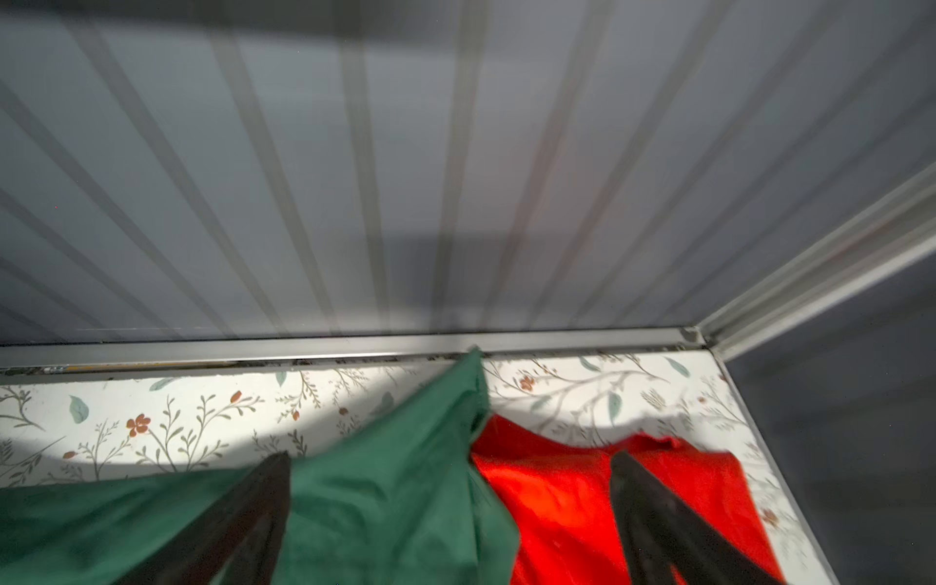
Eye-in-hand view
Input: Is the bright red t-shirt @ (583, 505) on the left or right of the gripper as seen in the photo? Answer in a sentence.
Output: From the hand's current position, the bright red t-shirt @ (583, 505) is to the right.
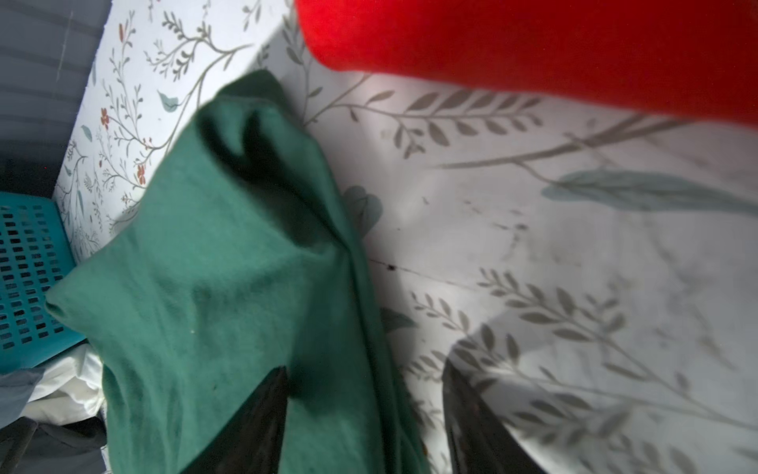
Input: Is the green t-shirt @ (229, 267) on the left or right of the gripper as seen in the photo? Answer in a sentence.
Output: From the hand's current position, the green t-shirt @ (229, 267) is to the left.
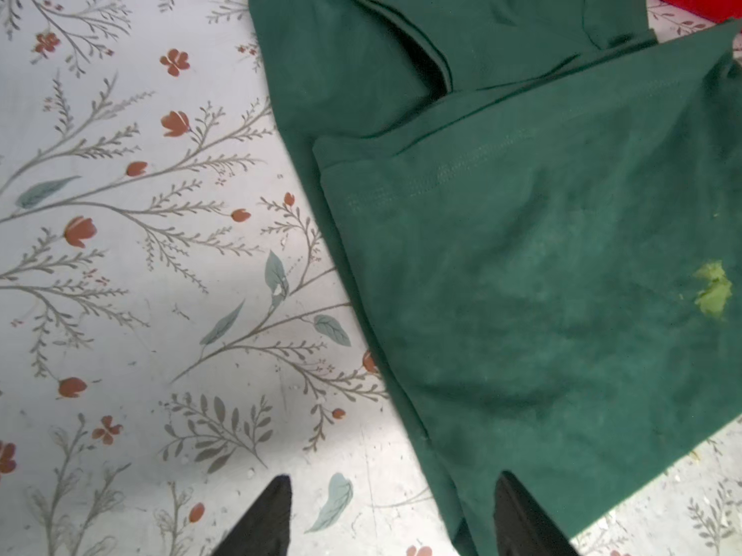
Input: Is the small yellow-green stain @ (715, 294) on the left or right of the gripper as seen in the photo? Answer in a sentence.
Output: From the hand's current position, the small yellow-green stain @ (715, 294) is to the right.
